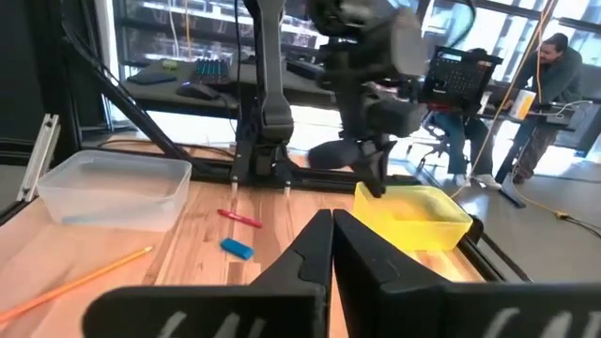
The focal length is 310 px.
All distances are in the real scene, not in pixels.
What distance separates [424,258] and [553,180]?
13.550 feet

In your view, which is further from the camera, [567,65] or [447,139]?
[447,139]

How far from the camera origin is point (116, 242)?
0.426 meters

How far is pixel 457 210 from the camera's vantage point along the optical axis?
21.87 inches

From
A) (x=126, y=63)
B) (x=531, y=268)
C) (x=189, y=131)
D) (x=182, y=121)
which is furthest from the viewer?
(x=126, y=63)

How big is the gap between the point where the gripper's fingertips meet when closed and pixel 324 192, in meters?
0.554

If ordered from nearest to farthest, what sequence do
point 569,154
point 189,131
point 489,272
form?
point 489,272, point 189,131, point 569,154

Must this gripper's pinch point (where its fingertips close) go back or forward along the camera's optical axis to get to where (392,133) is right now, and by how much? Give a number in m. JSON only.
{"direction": "forward", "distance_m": 0.288}

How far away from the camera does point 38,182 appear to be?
406mm

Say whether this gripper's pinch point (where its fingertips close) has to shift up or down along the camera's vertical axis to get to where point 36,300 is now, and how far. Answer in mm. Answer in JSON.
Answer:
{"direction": "down", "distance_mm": 124}

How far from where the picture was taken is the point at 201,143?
2.448 feet

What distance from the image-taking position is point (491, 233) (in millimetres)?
2334

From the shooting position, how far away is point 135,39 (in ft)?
9.911

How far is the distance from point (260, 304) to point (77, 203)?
19.79 inches

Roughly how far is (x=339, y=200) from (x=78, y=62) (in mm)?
526

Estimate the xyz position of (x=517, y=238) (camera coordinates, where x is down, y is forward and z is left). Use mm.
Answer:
(537, 2323, -1630)

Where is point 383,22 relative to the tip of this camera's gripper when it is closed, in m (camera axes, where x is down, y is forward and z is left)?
(-0.195, 0.253, -0.082)

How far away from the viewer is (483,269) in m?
0.504

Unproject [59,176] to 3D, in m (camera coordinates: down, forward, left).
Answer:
(0.011, 0.444, 0.364)

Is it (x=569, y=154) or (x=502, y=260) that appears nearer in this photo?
(x=502, y=260)

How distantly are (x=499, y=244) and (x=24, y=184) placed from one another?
8.477 ft

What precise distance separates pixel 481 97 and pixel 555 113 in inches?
33.11

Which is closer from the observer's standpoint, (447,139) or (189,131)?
(189,131)

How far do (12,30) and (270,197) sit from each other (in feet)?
1.664

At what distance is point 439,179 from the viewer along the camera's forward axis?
3.090 metres

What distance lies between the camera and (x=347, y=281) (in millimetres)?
82

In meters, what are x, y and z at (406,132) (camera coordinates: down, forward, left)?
(-0.046, 0.385, -0.126)
